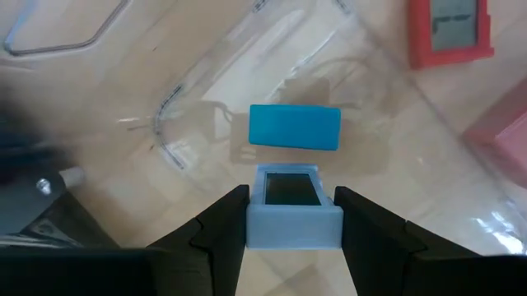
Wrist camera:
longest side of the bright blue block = 4 centimetres
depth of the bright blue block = 10 centimetres
